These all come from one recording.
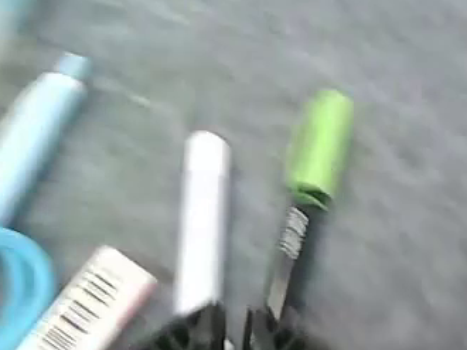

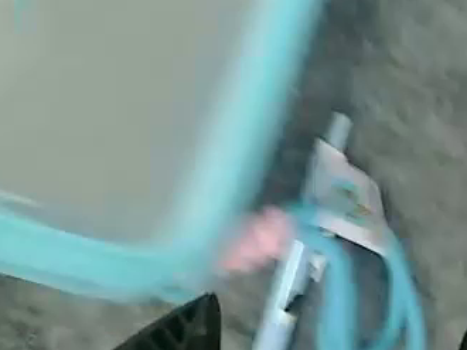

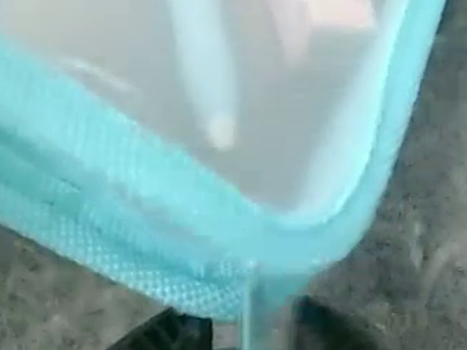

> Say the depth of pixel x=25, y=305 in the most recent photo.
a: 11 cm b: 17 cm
b: 17 cm
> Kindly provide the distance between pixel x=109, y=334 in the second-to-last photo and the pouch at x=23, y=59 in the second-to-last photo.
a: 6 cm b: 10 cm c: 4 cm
b: 10 cm
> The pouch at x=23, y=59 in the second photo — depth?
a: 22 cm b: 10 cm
a: 22 cm
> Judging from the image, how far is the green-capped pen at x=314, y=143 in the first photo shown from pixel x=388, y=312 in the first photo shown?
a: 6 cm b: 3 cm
a: 6 cm
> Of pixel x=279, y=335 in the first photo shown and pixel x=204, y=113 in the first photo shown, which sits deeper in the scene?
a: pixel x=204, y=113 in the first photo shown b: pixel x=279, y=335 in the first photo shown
a: pixel x=204, y=113 in the first photo shown
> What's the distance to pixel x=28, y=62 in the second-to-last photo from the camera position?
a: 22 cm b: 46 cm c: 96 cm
a: 22 cm
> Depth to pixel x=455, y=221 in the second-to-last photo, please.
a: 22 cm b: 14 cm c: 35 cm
a: 22 cm
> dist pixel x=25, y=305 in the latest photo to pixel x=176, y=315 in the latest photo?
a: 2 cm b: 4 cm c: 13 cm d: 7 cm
d: 7 cm
